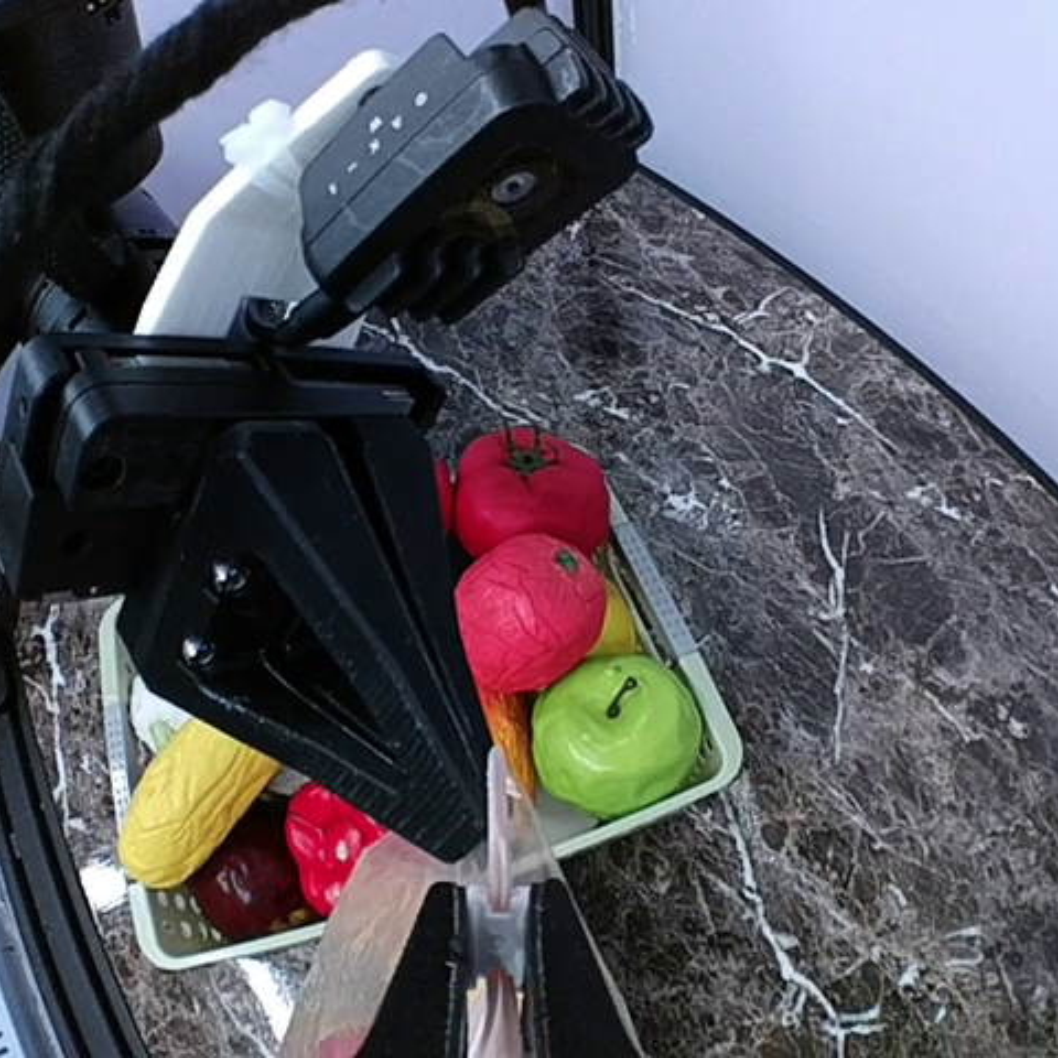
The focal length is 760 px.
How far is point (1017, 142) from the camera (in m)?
0.372
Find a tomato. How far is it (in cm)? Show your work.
Location: (523, 479)
Opposite edges: (456, 493), (606, 490)
Apparent span = sqrt((606 - 456)^2 + (493 - 490)^2) = 150 px
Real span: about 7.2 cm
Distance = focal length * real span / apparent span = 760 * 7.2 / 150 = 36.5 cm
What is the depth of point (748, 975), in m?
0.328
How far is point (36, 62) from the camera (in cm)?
11.2
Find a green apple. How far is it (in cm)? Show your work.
Location: (616, 728)
Opposite edges: (538, 773), (691, 696)
Apparent span = sqrt((691 - 538)^2 + (773 - 696)^2) = 171 px
Real span: about 7.5 cm
Distance = focal length * real span / apparent span = 760 * 7.5 / 171 = 33.3 cm
